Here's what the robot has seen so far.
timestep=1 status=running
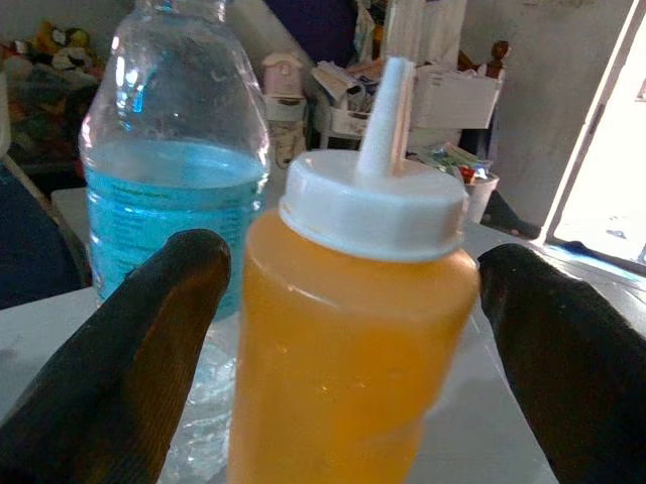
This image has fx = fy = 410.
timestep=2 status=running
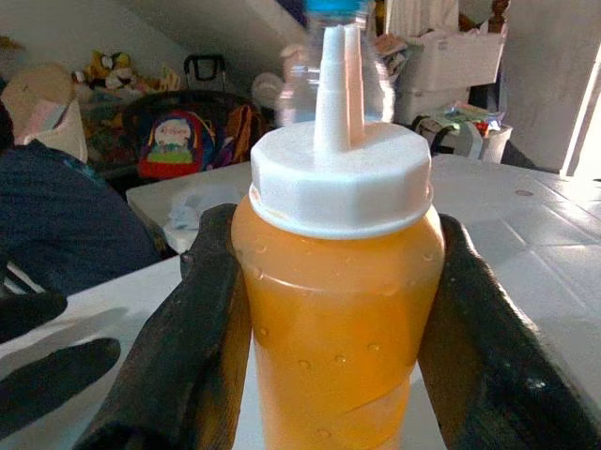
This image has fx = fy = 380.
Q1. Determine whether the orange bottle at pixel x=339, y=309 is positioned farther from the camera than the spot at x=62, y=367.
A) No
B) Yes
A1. A

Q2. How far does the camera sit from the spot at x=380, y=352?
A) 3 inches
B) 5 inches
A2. A

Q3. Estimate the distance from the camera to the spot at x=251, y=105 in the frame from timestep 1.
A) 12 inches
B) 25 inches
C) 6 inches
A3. C

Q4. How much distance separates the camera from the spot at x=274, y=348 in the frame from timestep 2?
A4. 3 inches

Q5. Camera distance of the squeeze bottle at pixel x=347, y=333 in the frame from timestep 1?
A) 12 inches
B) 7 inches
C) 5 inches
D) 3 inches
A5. D

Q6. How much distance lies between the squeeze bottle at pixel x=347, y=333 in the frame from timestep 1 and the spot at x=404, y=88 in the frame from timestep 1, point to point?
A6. 2 inches

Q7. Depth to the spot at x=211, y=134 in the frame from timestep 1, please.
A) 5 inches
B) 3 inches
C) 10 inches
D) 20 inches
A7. A

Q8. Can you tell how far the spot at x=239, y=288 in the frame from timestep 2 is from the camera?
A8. 3 inches

